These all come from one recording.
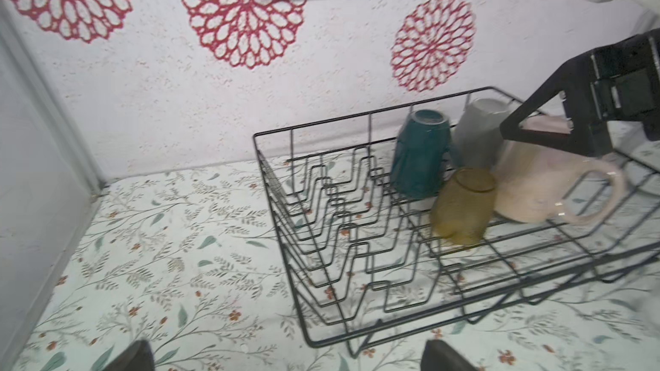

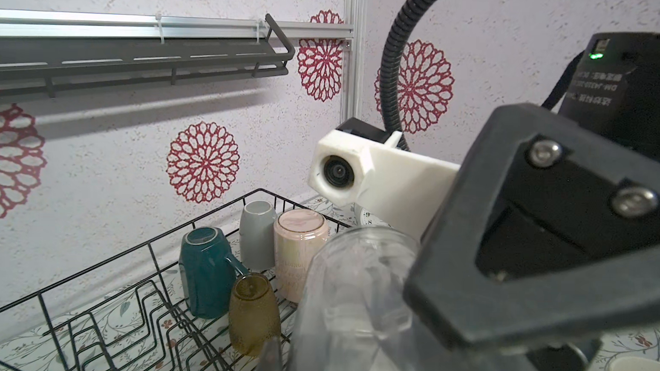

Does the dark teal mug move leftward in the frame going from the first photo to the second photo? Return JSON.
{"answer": "yes"}
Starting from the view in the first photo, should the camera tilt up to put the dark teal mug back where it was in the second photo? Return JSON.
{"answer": "yes"}
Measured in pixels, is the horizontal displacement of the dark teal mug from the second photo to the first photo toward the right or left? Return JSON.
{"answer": "right"}
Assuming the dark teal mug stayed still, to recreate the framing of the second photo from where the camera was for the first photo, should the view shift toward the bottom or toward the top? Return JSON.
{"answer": "toward the top"}
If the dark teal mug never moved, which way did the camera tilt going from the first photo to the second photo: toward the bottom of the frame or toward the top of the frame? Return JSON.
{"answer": "toward the top of the frame"}
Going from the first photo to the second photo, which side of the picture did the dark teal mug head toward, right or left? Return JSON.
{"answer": "left"}
